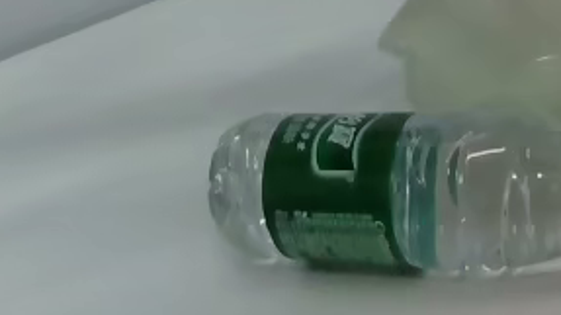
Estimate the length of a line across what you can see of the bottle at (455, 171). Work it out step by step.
True size ≈ 5.8 cm
Edges: (455, 114), (455, 274)
Apparent size = 274 - 114 = 160 px
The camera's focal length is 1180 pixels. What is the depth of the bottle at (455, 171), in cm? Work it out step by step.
Depth = focal length · true size / apparent size = 1180 · 5.8 / 160 = 42.8 cm
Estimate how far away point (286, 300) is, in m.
0.465
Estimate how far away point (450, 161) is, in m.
0.419
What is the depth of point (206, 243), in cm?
52.6
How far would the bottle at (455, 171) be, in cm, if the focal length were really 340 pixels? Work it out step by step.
Depth = focal length · true size / apparent size = 340 · 5.8 / 160 = 12.3 cm
